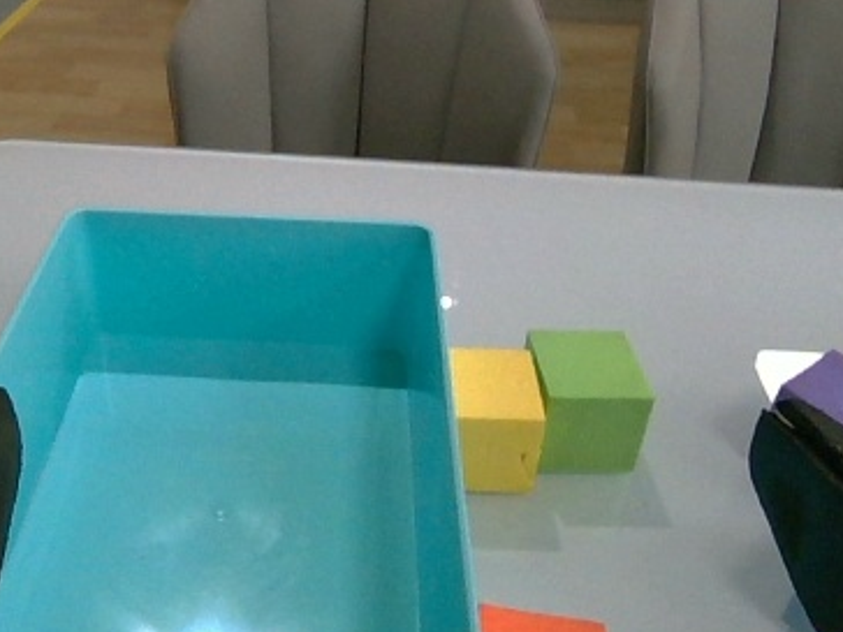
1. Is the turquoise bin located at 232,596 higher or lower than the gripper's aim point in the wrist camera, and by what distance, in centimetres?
33.4cm down.
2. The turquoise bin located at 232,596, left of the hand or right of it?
Left, I think.
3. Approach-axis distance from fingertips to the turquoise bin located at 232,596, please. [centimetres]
24.4cm in the pointing direction.
